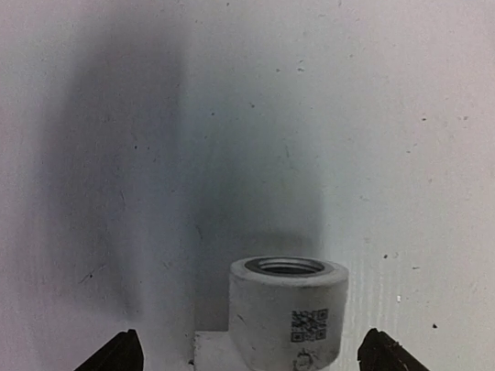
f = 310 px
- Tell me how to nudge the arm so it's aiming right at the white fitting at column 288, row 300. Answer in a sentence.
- The lateral and vertical move bringing the gripper in line with the white fitting at column 288, row 300 is 8 mm right and 28 mm up.
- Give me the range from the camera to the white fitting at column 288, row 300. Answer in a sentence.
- The white fitting at column 288, row 300 appears at a camera distance of 78 mm.
